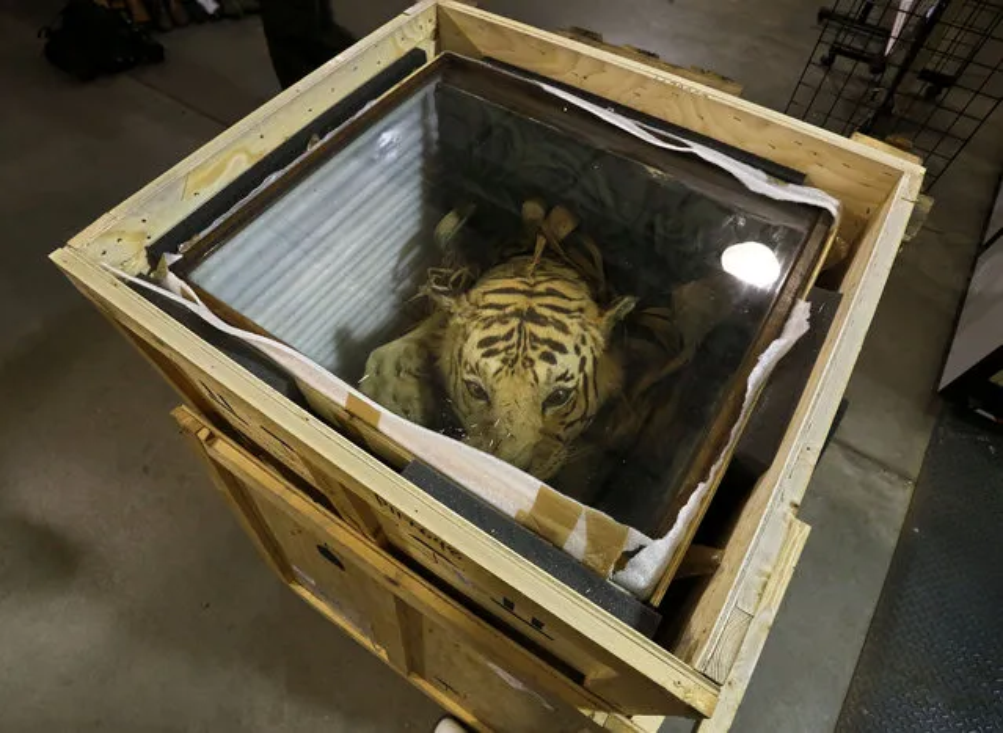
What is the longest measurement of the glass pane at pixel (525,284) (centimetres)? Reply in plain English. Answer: Physically, the glass pane at pixel (525,284) is about 84.9cm in length.
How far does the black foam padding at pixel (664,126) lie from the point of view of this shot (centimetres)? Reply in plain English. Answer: The black foam padding at pixel (664,126) appears at a camera distance of 130.0cm.
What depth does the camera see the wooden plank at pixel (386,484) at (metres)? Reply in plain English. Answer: The wooden plank at pixel (386,484) sits 0.835m from the camera.
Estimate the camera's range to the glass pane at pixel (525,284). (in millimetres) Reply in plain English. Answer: The glass pane at pixel (525,284) appears at a camera distance of 1254mm.
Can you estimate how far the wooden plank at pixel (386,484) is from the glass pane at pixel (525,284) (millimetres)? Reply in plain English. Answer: The glass pane at pixel (525,284) and the wooden plank at pixel (386,484) are 522mm apart.
